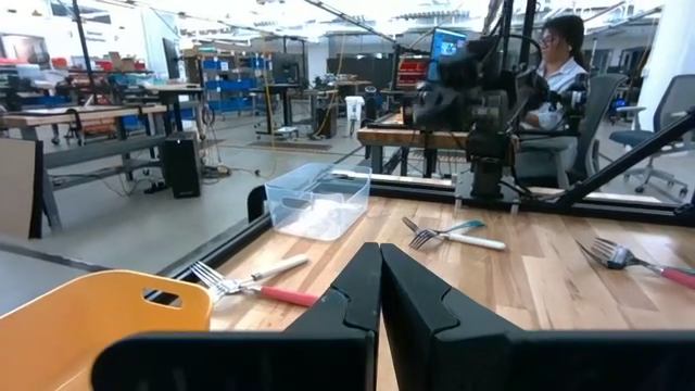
How much more depth does the point at (563, 123) have than the point at (583, 376)? Measure in cm. Answer: 163 cm
Which lies at the greater depth: the point at (303, 109) or the point at (394, 133)? Answer: the point at (303, 109)
Is the point at (245, 41) farther from the camera than the point at (595, 215), or is it the other way around? Answer: the point at (245, 41)
Depth of the point at (189, 25) from the viewer? Measure in cm. Answer: 498 cm
If I drew a straight line from the point at (189, 25) to the point at (583, 376), how long would it be? Measure in cm. Answer: 599 cm
